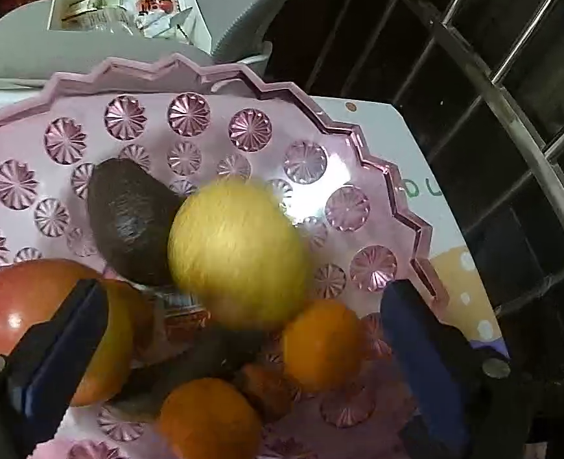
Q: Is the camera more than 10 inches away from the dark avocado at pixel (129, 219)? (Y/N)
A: N
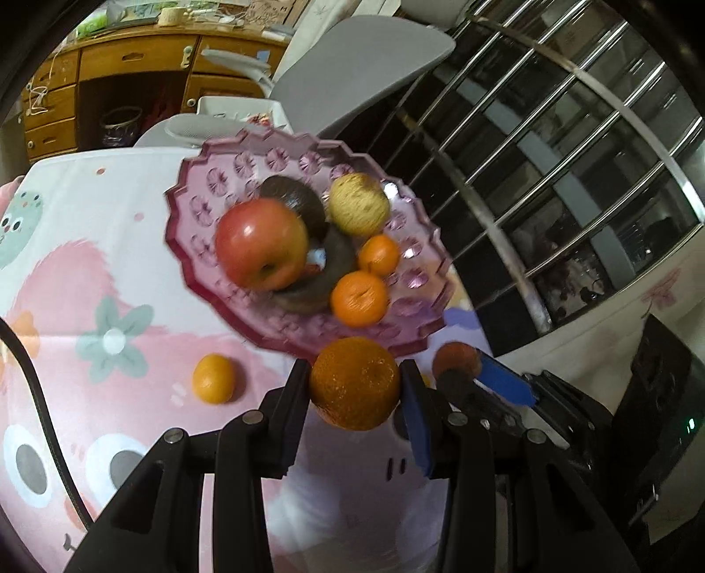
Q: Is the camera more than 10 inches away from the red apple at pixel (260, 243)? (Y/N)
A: N
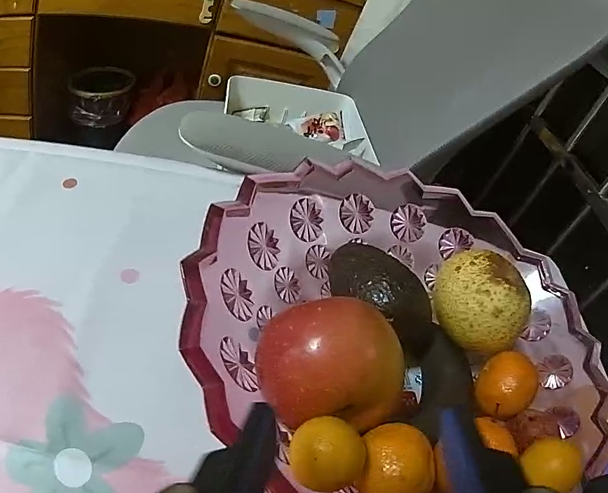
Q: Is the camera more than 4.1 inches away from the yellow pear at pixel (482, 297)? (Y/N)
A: Y
